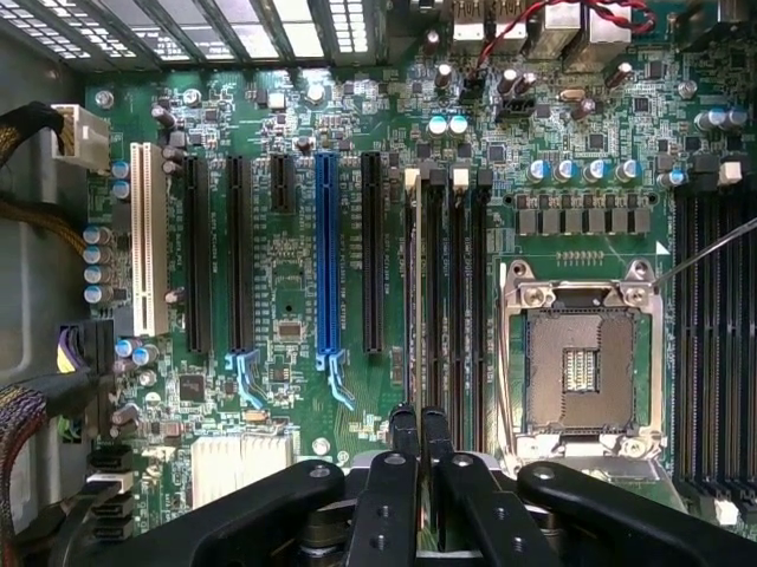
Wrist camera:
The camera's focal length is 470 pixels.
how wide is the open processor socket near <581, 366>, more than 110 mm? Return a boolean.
false
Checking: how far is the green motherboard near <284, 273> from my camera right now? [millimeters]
The depth is 218 mm.
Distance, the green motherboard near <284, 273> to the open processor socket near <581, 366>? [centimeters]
I'd say 14.4 cm.
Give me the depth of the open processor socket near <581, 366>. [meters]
Around 0.214 m.
